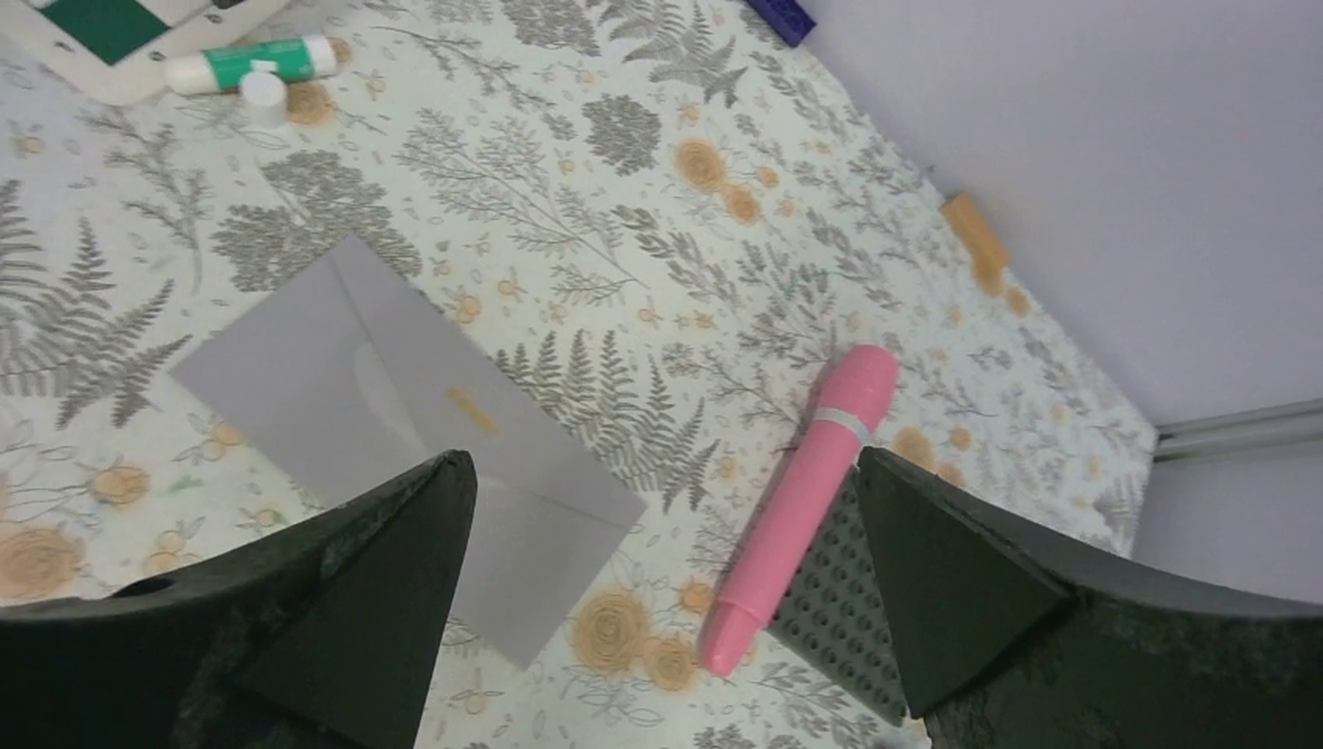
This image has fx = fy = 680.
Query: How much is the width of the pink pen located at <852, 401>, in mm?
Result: 32
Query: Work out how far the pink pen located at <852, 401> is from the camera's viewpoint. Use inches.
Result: 17.1
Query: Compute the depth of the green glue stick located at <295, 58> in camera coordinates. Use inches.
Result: 13.7
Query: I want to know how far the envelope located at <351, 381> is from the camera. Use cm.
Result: 33.6
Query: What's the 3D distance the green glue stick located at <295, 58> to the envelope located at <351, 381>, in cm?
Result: 17.3
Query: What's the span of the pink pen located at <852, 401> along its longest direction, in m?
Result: 0.231
